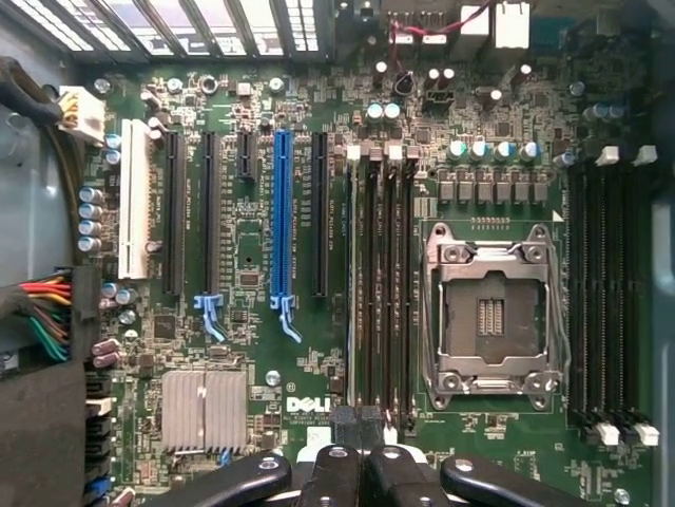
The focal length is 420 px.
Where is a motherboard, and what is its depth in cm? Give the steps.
Pixel: (411, 238)
Edges: (105, 277), (646, 274)
Apparent size = √((646 − 105)² + (277 − 274)²) = 541 px
Real size ≈ 30.6 cm
Distance = focal length × real size / apparent size = 420 × 30.6 / 541 = 23.8 cm
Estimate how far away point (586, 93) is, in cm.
23.6
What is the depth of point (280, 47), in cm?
22.3
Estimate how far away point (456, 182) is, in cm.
23.5
